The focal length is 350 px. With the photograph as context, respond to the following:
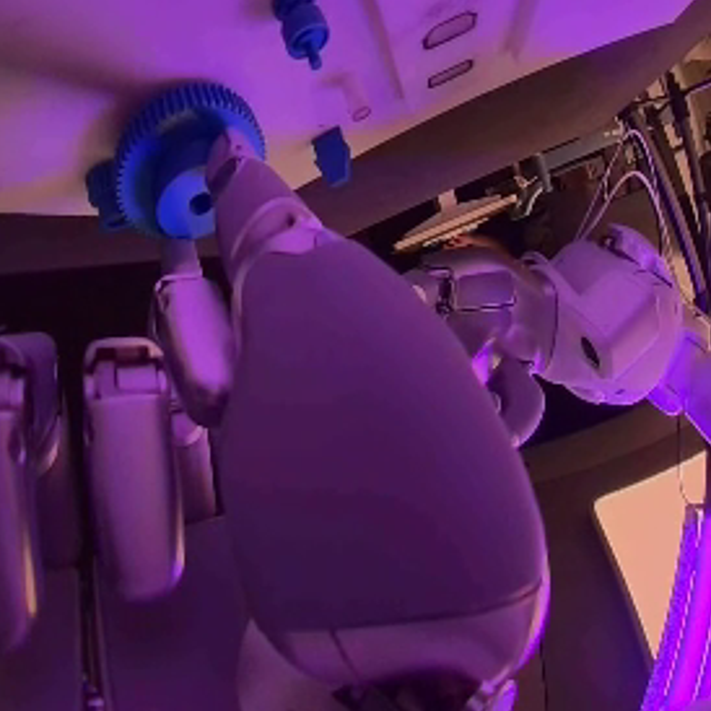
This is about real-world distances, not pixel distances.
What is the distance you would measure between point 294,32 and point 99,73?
0.196ft

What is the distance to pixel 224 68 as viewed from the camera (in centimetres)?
9.8

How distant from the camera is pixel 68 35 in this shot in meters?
0.05

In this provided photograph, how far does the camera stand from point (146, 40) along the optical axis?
69 mm

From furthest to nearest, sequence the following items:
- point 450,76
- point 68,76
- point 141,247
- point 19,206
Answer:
point 141,247
point 450,76
point 19,206
point 68,76

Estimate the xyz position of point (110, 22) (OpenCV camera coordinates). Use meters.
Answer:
(-0.059, -0.068, 0.056)

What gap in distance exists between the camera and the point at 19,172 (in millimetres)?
82

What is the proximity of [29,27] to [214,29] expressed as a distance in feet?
0.18

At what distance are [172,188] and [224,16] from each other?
5.1 cm

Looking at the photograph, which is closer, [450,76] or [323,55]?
[323,55]

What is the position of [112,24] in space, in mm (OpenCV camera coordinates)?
(-59, -69, 58)

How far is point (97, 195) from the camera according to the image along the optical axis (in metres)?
0.11

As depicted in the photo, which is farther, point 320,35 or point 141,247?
point 141,247

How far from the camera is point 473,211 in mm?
1488

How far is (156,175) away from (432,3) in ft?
0.37

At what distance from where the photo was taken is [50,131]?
0.248 ft

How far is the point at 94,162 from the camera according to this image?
0.10 metres

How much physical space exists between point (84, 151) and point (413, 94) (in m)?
0.16

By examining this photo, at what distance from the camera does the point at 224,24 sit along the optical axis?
8.0 cm

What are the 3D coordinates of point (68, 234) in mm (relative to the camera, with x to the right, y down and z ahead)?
(-176, -58, 161)

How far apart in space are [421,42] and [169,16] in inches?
3.92

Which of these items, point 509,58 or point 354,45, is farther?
point 509,58

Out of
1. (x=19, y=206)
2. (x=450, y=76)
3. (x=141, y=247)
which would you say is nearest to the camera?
(x=19, y=206)
